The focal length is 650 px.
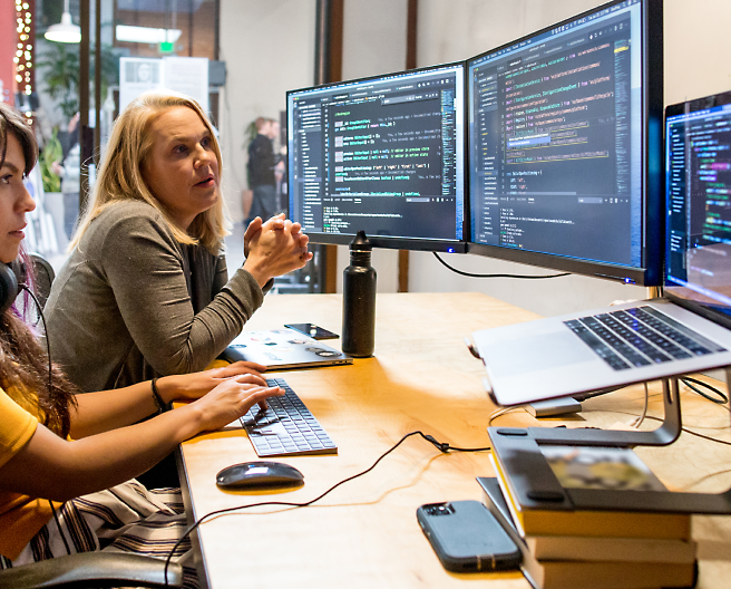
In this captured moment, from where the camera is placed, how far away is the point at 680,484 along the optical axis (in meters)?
0.74

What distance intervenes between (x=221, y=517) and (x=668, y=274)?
599 millimetres

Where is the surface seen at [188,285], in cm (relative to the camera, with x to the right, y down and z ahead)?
(-40, -2, 146)

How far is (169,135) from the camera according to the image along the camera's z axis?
143 centimetres

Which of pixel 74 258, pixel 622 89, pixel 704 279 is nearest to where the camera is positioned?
pixel 704 279

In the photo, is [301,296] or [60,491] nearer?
[60,491]

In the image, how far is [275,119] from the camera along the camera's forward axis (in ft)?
11.8

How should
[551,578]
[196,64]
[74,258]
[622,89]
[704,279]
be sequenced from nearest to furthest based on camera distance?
1. [551,578]
2. [704,279]
3. [622,89]
4. [74,258]
5. [196,64]

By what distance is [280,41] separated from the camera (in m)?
3.58

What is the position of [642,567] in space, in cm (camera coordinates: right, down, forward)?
(23, 23, 54)

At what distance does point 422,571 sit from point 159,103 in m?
1.23

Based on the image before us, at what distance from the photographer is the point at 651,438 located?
75cm

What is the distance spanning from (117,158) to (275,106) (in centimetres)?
228

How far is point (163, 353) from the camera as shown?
117cm

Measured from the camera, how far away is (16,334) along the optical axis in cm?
103

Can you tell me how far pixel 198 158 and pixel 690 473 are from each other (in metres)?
1.15

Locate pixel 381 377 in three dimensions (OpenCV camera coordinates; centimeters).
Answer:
(3, 15, 119)

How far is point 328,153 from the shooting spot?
1.50m

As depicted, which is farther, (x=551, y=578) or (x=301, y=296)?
(x=301, y=296)

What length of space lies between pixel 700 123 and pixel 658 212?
15 centimetres

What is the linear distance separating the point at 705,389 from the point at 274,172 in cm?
290

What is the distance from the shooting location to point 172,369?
1185 millimetres

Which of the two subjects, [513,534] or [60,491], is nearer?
[513,534]
